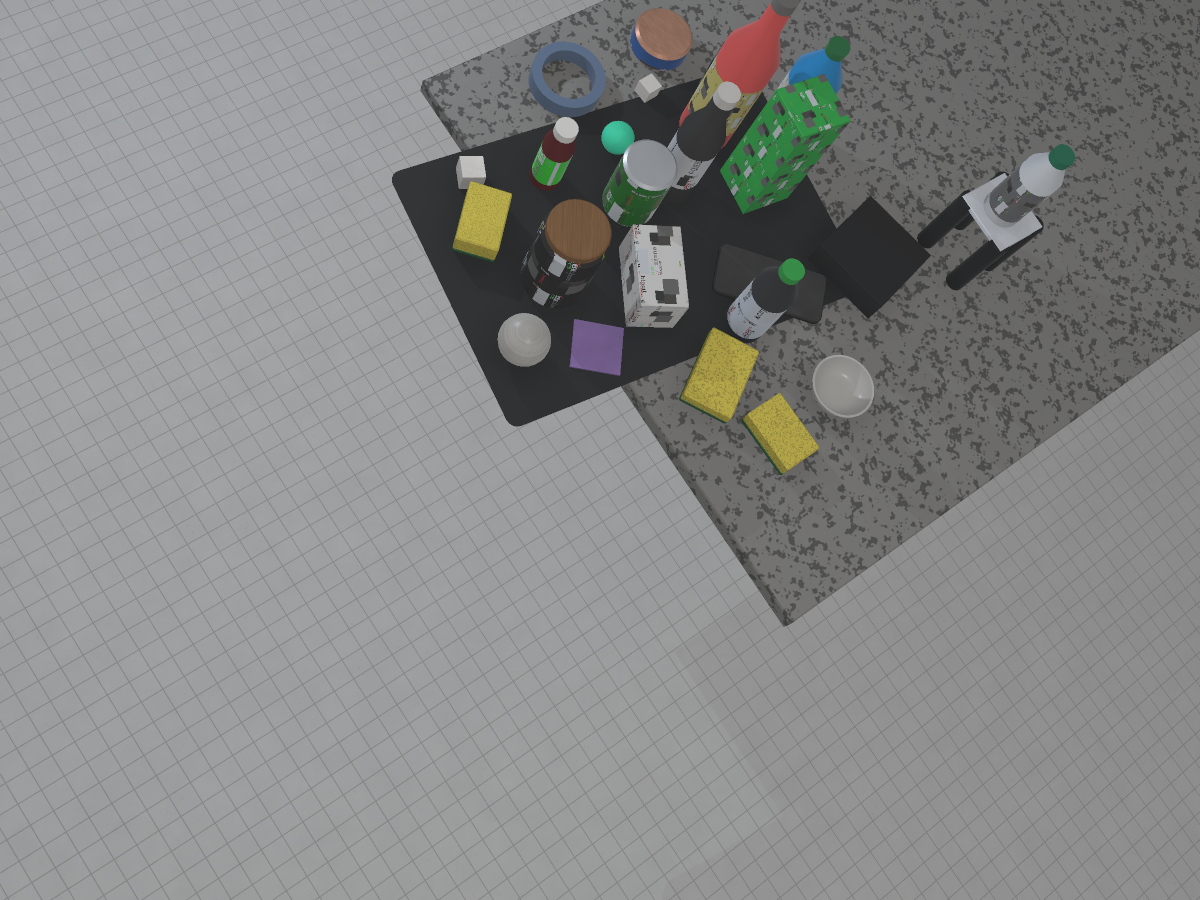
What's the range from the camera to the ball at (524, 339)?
1.63 meters.
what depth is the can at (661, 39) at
1.86 meters.
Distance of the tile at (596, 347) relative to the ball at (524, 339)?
0.13 meters.
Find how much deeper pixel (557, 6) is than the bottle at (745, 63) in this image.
1.11 meters.
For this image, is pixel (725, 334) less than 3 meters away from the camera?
Yes.
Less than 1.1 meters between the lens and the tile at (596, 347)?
No.
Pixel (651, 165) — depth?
1.70 meters.
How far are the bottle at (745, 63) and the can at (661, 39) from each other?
0.22 meters.
